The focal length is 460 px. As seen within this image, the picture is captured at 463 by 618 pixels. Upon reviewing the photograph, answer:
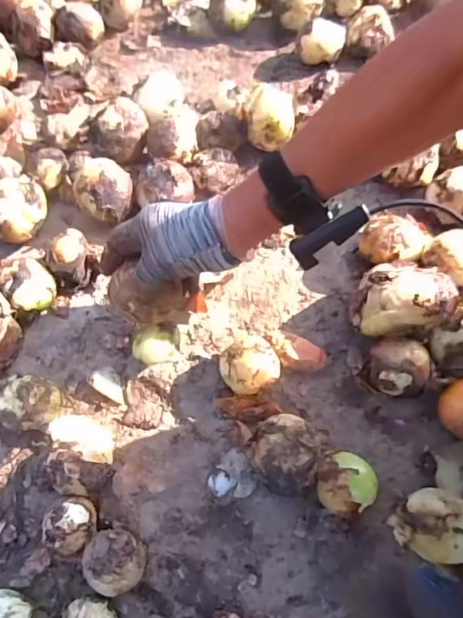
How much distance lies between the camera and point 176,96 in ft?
2.071

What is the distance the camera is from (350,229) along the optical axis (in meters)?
0.404

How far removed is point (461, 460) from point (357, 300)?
0.601 ft

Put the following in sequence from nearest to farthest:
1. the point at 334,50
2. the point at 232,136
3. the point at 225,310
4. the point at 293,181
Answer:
the point at 293,181, the point at 225,310, the point at 232,136, the point at 334,50

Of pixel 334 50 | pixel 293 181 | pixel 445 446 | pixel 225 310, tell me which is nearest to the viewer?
pixel 293 181

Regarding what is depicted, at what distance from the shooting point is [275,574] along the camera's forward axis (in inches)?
16.12

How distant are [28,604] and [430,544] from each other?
1.151 ft

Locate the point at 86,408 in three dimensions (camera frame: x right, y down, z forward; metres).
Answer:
(-0.157, 0.108, 0.477)

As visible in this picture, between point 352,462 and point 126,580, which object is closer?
point 126,580

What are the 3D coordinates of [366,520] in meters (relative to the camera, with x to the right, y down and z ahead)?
(0.125, 0.199, 0.430)

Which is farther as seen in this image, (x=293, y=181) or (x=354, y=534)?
(x=354, y=534)

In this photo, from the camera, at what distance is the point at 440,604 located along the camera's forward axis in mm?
259

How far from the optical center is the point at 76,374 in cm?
49.6

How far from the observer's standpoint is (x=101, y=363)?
503 millimetres

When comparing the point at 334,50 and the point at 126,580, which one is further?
the point at 334,50

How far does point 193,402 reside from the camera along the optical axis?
19.04 inches

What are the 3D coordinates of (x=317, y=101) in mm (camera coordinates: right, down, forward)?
(113, -279, 659)

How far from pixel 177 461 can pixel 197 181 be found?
351 millimetres

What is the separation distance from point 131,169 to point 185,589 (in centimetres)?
50.6

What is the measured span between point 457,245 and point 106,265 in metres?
0.366

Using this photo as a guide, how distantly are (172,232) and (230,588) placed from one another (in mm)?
324

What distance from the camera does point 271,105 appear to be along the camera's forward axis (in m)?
0.590

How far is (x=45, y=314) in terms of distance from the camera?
1.734ft
